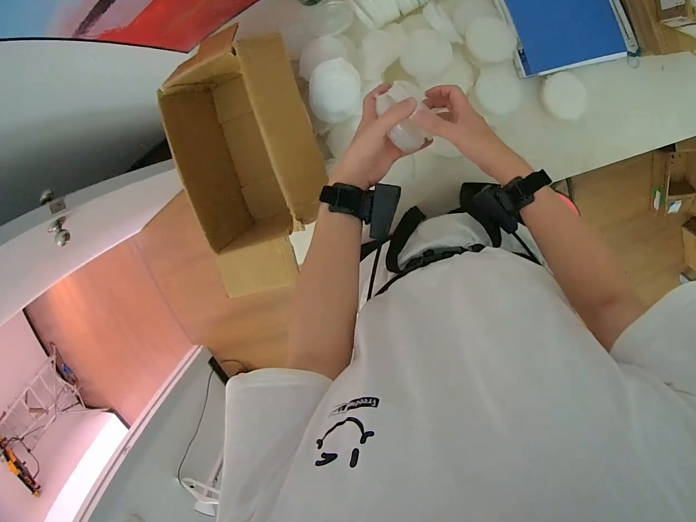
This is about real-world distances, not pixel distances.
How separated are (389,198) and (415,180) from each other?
24.9cm

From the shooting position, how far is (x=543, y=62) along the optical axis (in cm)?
46.5

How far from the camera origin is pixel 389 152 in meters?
0.437

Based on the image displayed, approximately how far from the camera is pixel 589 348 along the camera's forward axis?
0.702 feet

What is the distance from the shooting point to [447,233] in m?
0.483

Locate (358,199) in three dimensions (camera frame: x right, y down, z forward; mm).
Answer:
(13, -76, 423)

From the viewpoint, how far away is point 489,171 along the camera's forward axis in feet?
1.267

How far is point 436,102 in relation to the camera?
0.428m

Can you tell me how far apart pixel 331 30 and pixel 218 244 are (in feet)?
1.461

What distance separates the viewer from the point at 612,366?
0.184m

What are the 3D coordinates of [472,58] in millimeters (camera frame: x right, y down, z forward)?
(210, -361, 500)

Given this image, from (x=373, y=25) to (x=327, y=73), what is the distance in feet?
0.378

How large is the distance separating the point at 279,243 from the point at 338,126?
0.760ft

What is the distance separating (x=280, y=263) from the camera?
1.793ft

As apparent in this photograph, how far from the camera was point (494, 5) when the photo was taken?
1.483 ft

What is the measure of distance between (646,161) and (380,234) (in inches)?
58.39

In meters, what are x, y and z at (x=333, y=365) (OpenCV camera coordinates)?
(-0.019, 0.117, 0.372)
